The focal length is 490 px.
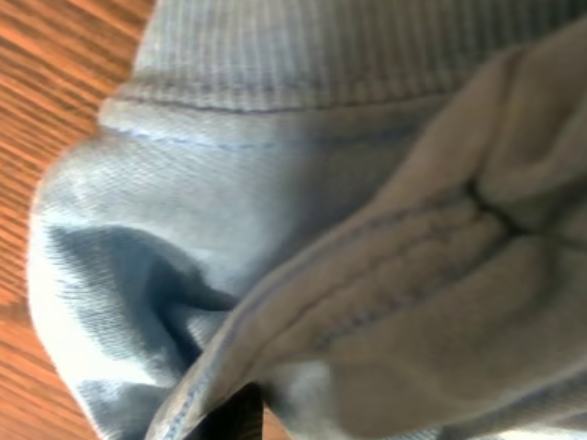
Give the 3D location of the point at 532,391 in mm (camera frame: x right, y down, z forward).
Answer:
(35, 25, 68)

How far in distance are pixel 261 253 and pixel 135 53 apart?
0.117 feet

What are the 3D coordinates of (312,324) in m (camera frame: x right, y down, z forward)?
(0.003, 0.016, 0.076)

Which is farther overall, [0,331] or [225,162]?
[0,331]

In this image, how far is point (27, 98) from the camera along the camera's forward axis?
0.085 metres

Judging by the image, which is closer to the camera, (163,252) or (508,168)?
(508,168)

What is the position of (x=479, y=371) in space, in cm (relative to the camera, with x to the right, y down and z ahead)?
(2.7, 2.2, 6.8)

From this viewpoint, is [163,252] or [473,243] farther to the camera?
[163,252]

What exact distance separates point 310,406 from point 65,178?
5.6 centimetres

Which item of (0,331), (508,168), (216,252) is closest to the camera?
(508,168)

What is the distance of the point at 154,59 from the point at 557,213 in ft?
0.193

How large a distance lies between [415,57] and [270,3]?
0.064 ft

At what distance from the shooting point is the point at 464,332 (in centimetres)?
6.7

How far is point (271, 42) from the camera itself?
6.5 centimetres

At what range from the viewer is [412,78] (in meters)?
0.062

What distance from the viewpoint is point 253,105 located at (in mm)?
69

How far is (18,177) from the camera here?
0.096 metres

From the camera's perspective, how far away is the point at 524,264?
0.063 meters

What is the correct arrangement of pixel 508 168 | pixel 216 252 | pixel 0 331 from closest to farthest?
pixel 508 168 < pixel 216 252 < pixel 0 331

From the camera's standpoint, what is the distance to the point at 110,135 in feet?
0.259

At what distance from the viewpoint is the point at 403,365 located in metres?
0.072

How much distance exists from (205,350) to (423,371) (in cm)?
4.1
